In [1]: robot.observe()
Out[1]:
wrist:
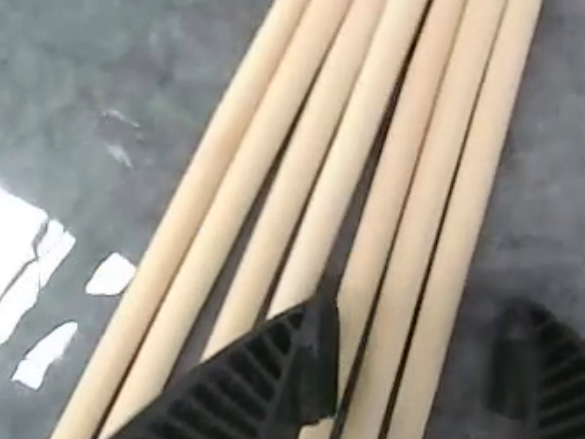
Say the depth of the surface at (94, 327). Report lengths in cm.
13.2 cm
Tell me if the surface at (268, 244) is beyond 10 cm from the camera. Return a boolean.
True
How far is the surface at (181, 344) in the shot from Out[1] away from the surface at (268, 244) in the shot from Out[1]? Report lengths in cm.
2.2 cm
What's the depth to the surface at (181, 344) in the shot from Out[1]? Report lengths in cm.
13.0 cm
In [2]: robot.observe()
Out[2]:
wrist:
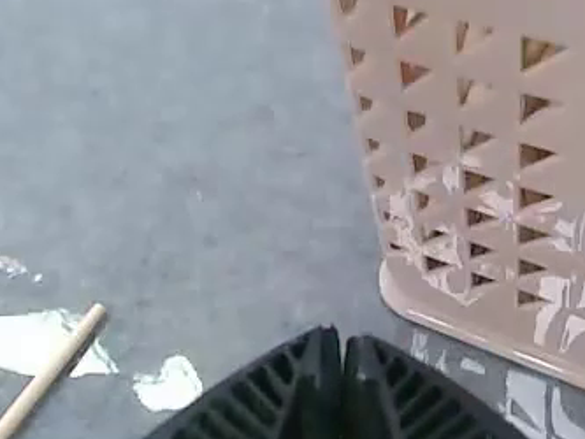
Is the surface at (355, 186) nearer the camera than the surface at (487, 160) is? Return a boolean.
False
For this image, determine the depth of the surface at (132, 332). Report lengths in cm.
29.8 cm
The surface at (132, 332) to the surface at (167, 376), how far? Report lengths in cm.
2.5 cm
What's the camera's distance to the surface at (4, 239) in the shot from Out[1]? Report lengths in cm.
13.3 cm
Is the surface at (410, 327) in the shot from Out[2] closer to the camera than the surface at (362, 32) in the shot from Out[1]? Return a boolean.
False
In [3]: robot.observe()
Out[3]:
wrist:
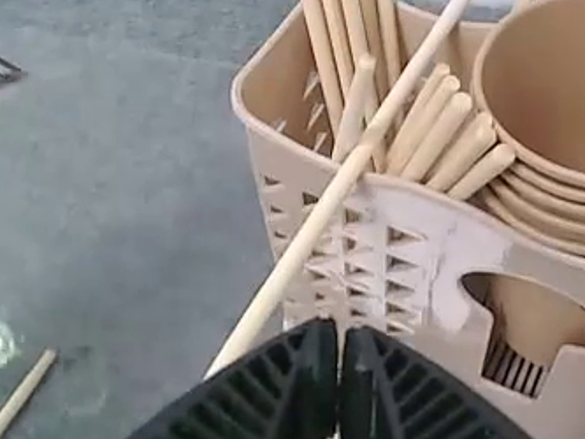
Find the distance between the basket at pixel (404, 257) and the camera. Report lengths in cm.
25.0 cm
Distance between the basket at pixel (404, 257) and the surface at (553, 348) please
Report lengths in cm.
6.0 cm
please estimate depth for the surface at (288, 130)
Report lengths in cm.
28.7 cm
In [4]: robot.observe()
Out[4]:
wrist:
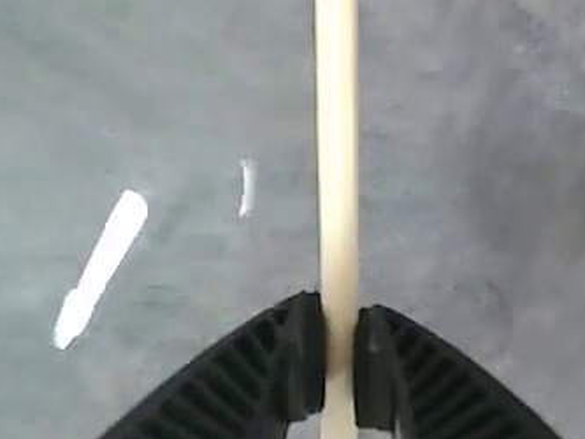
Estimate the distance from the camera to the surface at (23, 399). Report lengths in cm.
18.9 cm
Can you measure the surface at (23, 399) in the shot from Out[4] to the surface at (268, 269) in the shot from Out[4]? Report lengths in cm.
6.2 cm
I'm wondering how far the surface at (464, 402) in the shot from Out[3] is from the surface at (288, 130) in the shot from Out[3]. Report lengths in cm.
19.4 cm
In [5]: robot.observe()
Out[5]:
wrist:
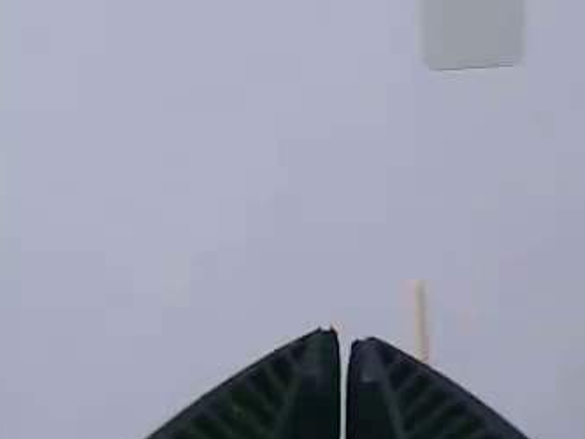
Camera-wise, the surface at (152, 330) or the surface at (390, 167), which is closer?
The surface at (390, 167)
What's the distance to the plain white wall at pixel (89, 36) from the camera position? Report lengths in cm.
48.6 cm
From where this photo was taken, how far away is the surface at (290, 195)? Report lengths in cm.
47.6 cm
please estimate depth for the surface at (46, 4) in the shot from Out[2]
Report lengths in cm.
45.6 cm
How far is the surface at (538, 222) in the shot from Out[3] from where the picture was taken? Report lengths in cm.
20.2 cm
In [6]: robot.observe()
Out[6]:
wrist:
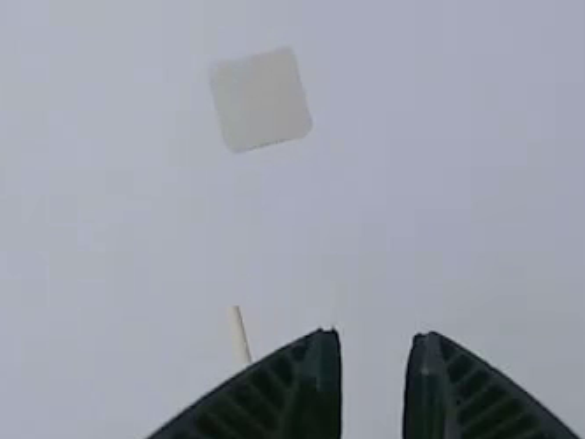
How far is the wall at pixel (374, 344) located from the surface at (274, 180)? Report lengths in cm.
12.8 cm
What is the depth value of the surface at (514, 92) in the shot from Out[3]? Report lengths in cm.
23.2 cm
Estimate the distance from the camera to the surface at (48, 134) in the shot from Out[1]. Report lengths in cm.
13.1 cm
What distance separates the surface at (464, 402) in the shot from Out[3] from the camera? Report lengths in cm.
10.3 cm
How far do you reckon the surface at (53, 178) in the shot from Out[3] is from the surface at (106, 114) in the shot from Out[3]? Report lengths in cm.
5.0 cm
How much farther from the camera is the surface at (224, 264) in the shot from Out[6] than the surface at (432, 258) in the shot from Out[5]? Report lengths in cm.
7.0 cm
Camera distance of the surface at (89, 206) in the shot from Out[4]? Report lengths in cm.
17.8 cm
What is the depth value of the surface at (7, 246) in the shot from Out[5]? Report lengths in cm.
53.8 cm
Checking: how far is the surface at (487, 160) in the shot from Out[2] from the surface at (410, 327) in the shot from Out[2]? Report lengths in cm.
9.7 cm
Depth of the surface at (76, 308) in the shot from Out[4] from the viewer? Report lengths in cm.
18.4 cm
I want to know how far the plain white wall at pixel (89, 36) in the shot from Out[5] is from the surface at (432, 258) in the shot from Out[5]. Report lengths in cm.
24.1 cm
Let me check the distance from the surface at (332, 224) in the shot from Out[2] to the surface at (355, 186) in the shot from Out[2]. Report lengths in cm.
2.1 cm
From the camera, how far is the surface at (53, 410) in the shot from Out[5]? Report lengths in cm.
55.8 cm
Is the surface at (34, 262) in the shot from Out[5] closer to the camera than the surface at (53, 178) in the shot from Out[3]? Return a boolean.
False
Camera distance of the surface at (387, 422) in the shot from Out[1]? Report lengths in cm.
12.7 cm
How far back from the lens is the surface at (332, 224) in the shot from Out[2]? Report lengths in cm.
31.2 cm
